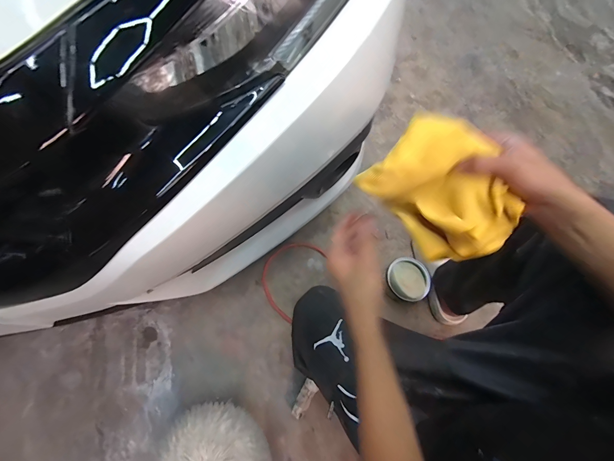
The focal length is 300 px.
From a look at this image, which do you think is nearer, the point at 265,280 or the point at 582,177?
the point at 265,280

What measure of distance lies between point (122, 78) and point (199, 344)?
619 mm

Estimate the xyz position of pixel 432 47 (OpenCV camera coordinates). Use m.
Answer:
(0.471, -0.689, 1.137)

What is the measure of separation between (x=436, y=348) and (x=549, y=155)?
101.4cm

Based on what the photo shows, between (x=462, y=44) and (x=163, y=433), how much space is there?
1.56 m

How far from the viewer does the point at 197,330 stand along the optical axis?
76.9cm

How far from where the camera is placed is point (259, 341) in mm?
767

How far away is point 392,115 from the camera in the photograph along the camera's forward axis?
1.02m

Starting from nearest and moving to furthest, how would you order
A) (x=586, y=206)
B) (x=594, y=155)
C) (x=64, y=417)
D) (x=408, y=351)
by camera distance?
(x=586, y=206) < (x=408, y=351) < (x=64, y=417) < (x=594, y=155)

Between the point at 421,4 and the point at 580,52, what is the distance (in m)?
0.69

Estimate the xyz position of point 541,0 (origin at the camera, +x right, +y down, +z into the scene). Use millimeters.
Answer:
(970, -953, 1251)

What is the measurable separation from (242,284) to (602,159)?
4.283 ft

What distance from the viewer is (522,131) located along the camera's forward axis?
1072 millimetres

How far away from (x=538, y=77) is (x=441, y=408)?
126.2cm

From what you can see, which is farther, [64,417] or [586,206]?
[64,417]

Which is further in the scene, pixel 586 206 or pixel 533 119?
pixel 533 119

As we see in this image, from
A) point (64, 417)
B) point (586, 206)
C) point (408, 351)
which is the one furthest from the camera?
point (64, 417)

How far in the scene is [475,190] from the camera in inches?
13.58

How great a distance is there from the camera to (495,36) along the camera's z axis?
3.938 ft

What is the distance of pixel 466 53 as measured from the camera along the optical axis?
1.15 m

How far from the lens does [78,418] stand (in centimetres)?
67.2

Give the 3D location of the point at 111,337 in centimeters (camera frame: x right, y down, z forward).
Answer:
(-48.5, 26.5, 74.8)

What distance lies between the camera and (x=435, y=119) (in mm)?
349
